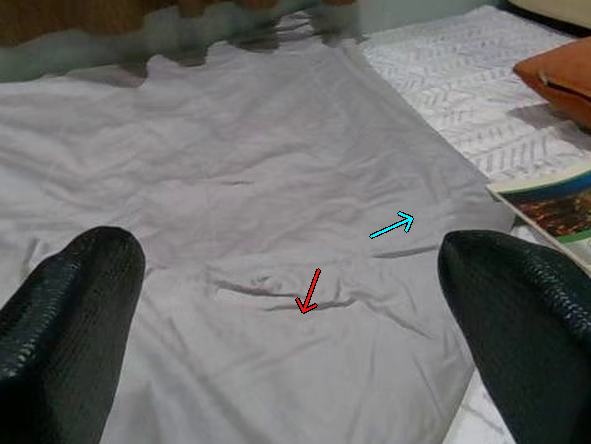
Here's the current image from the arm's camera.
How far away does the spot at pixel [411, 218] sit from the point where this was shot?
20.6 inches
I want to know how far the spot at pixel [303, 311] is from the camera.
16.6 inches
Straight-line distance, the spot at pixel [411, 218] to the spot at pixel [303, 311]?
6.6 inches
